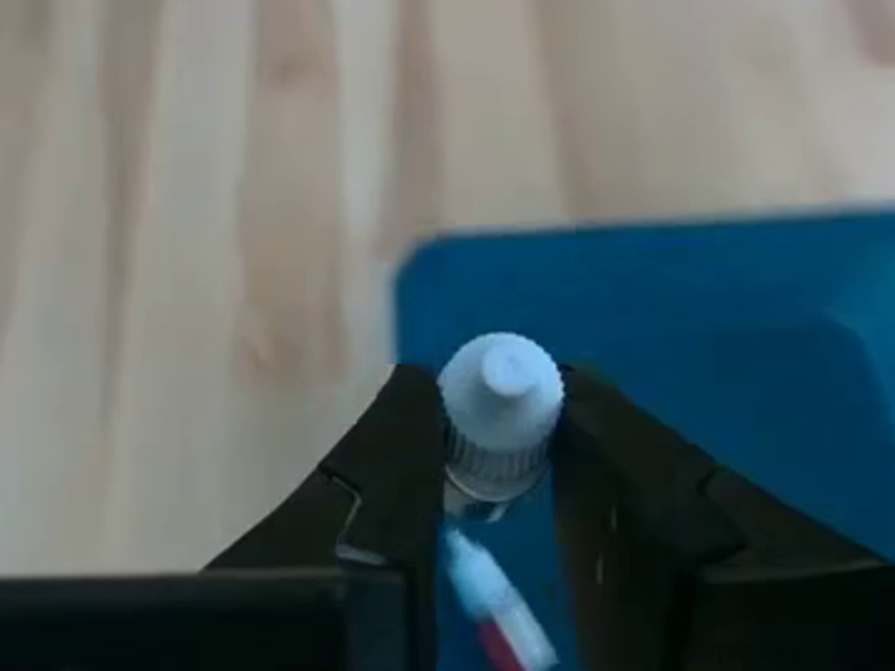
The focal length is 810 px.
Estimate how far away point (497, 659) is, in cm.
24.4
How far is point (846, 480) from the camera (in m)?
0.280
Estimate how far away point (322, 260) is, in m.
0.328
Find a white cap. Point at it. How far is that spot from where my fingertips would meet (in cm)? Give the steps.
Where the fingertips would meet: at (508, 411), depth ≈ 10.9 cm
White cap: at (499, 382), depth ≈ 9.5 cm
Ahead = object depth - fingertip depth = 9.5 - 10.9 = -1.4 cm
Right of the fingertips ≈ -0.2 cm
Down from the fingertips ≈ -0.6 cm
Distance = sqrt(ahead^2 + right^2 + down^2) = sqrt((-1.4)^2 + (-0.2)^2 + (-0.6)^2) = 1.5 cm
